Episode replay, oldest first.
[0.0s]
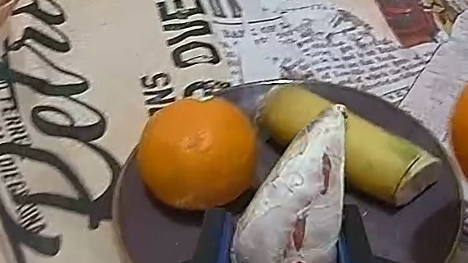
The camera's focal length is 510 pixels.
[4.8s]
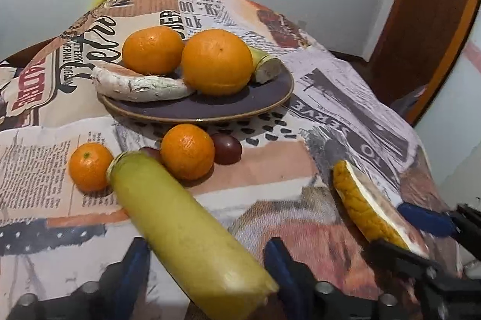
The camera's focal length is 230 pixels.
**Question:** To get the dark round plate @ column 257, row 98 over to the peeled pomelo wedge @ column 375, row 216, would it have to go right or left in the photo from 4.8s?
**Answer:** right

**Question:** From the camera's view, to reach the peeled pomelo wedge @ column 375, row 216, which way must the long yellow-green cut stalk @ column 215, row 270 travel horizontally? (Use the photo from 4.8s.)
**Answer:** right

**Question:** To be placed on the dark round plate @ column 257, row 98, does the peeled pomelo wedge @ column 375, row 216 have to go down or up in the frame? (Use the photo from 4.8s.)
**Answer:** up

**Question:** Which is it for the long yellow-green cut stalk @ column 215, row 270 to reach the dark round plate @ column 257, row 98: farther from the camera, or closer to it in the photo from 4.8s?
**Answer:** farther

